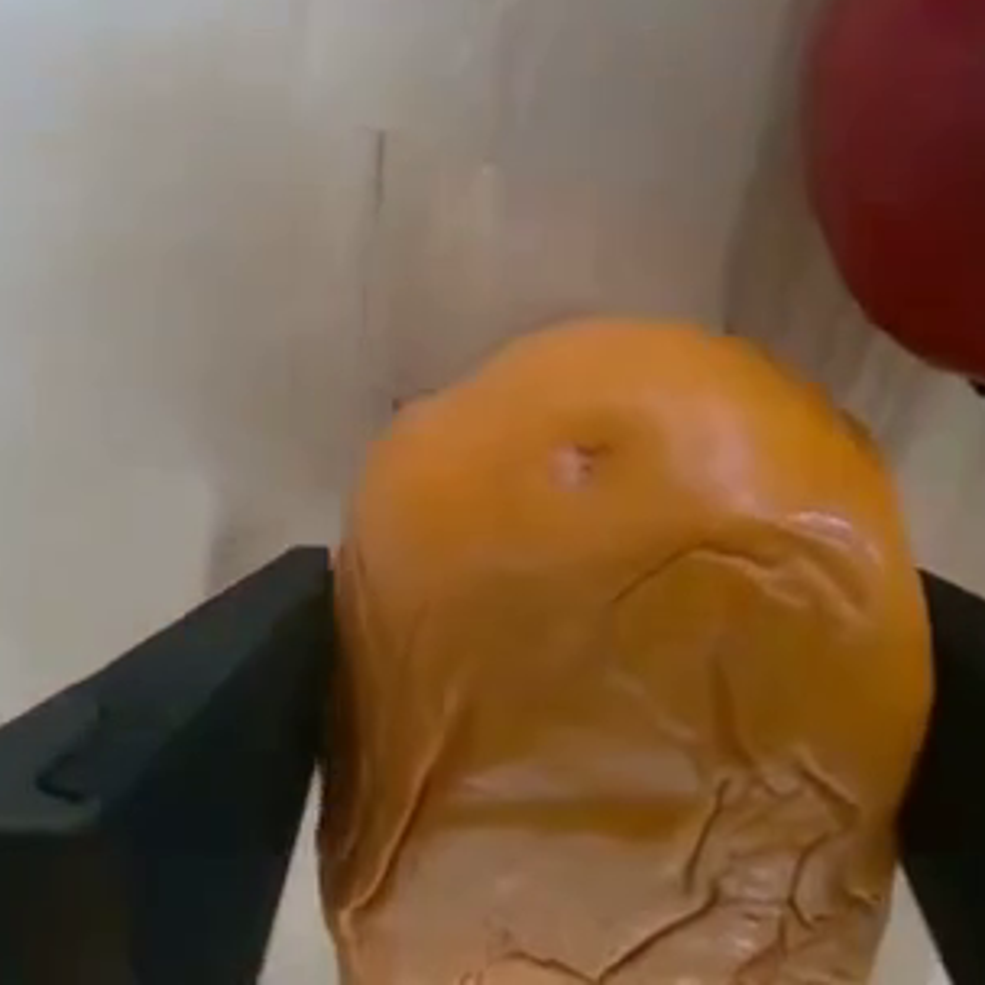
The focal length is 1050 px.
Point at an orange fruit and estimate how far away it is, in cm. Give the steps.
Pixel: (630, 714)
Edge pixels: (341, 652), (928, 652)
Size in the image = 928 - 341 = 587 px
Real size ≈ 4.5 cm
Depth = focal length · real size / size in the image = 1050 · 4.5 / 587 = 8.0 cm
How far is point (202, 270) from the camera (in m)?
0.112
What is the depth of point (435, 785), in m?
0.080
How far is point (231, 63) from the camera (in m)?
0.104
